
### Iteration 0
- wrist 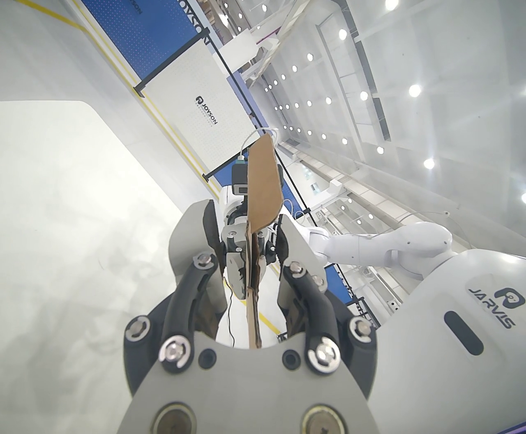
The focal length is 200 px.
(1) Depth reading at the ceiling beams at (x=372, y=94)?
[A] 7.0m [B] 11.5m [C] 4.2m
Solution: [C]
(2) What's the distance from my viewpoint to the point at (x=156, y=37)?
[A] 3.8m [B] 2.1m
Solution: [B]
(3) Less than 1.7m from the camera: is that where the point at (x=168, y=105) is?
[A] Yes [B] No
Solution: [B]
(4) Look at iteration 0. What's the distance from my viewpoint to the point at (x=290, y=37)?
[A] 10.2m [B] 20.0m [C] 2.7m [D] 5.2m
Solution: [D]
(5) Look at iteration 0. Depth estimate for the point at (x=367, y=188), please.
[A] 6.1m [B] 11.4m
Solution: [A]

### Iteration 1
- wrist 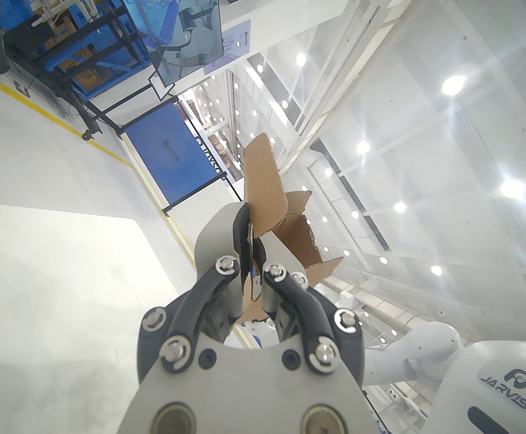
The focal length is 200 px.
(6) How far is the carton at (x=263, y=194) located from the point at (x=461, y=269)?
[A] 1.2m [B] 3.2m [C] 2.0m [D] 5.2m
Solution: [D]
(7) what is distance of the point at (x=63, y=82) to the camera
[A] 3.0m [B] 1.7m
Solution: [B]
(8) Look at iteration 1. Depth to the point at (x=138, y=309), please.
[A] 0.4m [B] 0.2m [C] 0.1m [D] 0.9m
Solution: [A]

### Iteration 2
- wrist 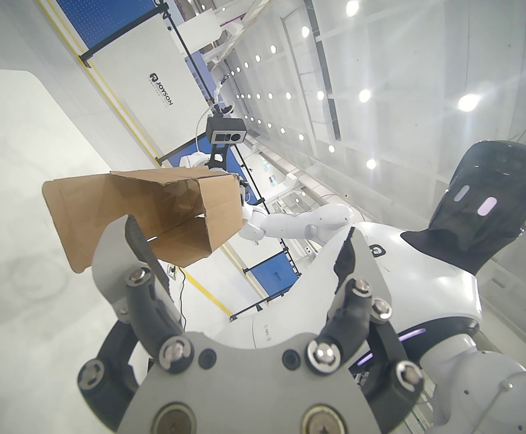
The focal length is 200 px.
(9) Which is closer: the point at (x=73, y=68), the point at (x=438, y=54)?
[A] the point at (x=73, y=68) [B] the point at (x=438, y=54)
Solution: [A]
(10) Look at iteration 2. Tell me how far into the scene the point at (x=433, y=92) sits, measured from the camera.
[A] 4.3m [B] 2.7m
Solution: [B]
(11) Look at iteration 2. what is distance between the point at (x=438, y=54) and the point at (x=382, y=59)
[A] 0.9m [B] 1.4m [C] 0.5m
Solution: [A]

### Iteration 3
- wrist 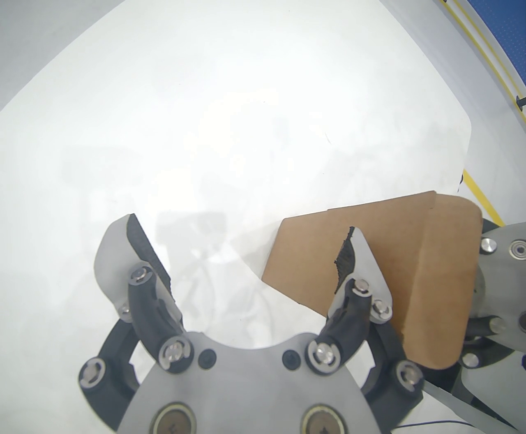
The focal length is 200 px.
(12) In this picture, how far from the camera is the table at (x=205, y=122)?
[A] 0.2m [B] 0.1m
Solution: [A]
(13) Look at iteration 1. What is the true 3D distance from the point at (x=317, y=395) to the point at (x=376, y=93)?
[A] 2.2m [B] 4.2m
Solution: [B]
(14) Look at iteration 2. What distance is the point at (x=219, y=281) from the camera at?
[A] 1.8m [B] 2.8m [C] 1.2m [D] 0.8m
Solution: [B]
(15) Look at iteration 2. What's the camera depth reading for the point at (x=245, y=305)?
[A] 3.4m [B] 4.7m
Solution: [A]
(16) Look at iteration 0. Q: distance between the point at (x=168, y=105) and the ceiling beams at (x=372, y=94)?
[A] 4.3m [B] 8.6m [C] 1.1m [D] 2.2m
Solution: [A]
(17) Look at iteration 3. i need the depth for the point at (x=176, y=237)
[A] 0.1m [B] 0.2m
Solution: [B]
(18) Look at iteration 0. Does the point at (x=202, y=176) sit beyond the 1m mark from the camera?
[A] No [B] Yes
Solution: [B]
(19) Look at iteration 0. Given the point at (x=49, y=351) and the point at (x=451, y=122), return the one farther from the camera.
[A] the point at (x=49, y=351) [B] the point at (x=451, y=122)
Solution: [B]
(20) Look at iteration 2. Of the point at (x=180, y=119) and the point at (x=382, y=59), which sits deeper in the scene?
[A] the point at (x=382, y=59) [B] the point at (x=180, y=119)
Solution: [A]
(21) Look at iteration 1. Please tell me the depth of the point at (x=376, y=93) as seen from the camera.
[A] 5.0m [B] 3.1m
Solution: [B]
